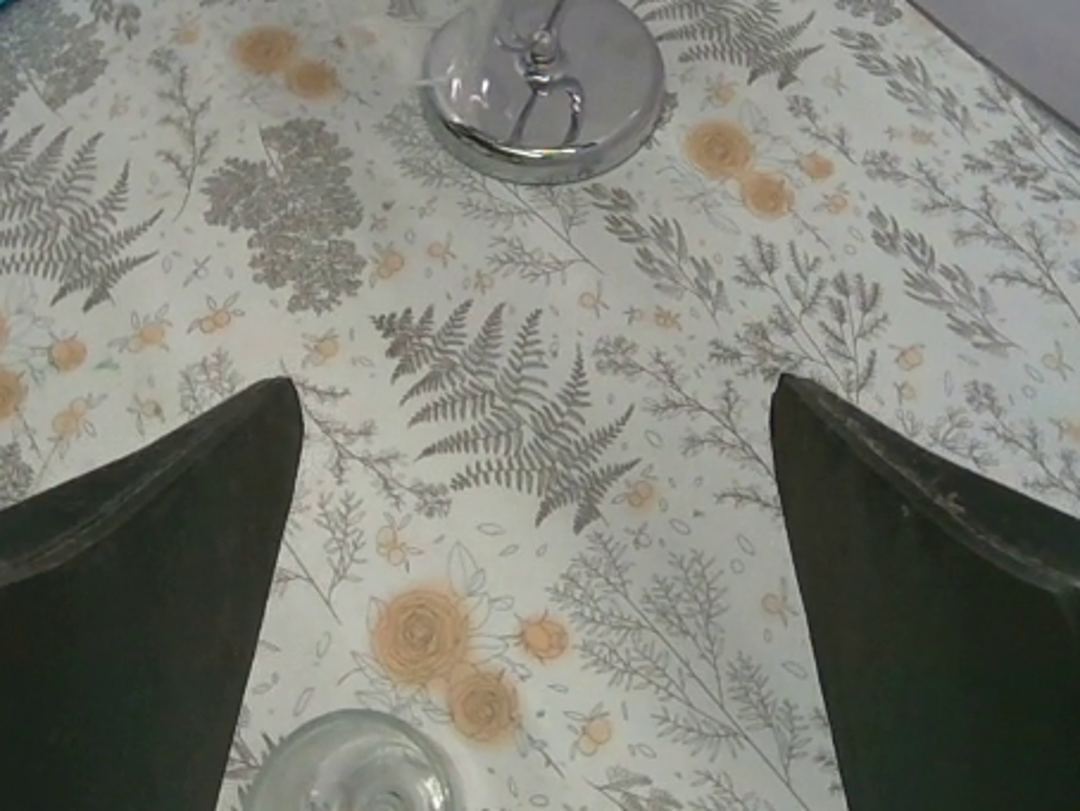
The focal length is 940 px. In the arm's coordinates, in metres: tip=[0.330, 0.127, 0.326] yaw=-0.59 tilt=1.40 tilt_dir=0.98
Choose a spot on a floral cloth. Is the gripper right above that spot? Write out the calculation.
Floral cloth: pixel (153, 198)
Spot straight below the gripper: (527, 672)
Gap right in the image ~ -0.218 m
Gap up in the image ~ 0.248 m
Image right, in the arm's axes = (cos(yaw), sin(yaw)) = (cos(-0.59), sin(-0.59)) = (0.831, -0.556)
Image up, in the arm's axes = (-sin(yaw), cos(yaw)) = (0.556, 0.831)
Move = gap right * image right + gap up * image up = -0.218 * (0.831, -0.556) + 0.248 * (0.556, 0.831) = (-0.043, 0.327) m
New position = tip + move = (0.330, 0.127) + (-0.043, 0.327) = (0.287, 0.454) m
Distance to move = sqrt((-0.043)**2 + 0.327**2) = 0.330 m
Lined up (within 0.02 m)? 0.330 >= 0.02, so no
